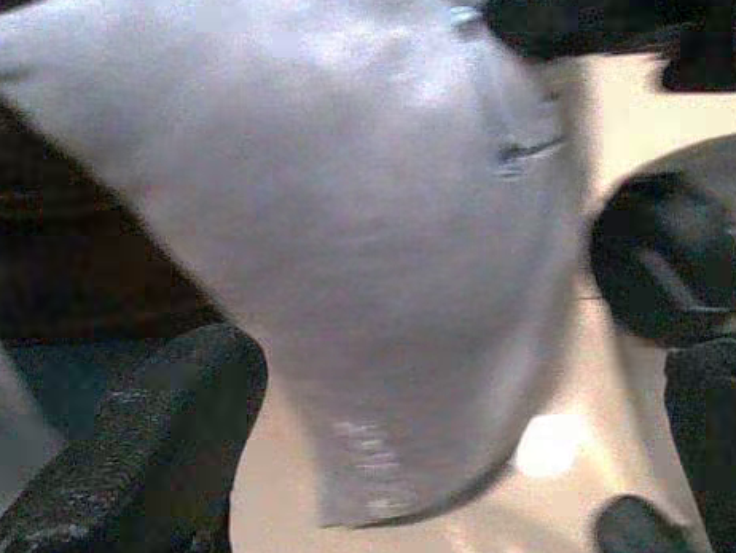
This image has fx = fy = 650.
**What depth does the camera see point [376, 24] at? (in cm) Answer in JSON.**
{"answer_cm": 25.4}

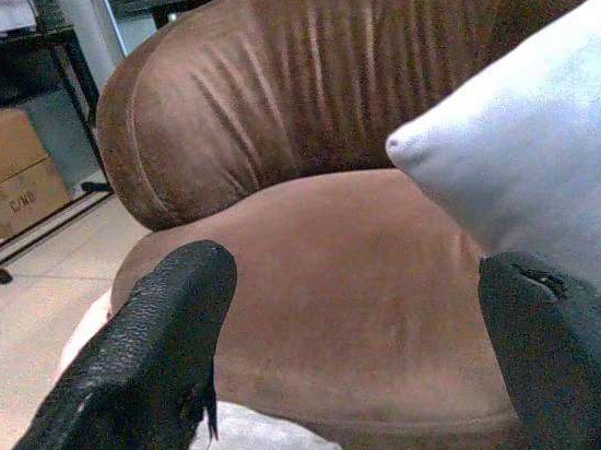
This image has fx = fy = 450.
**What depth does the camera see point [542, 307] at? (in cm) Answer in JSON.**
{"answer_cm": 7.3}

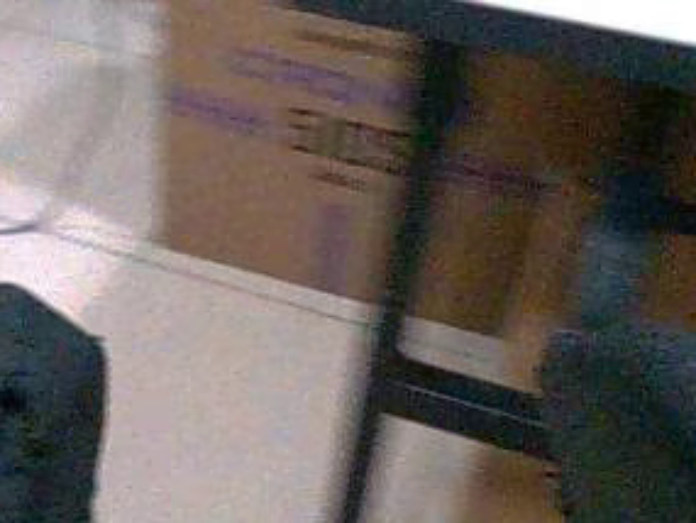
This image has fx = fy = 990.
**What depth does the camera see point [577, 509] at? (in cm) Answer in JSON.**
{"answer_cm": 9.9}

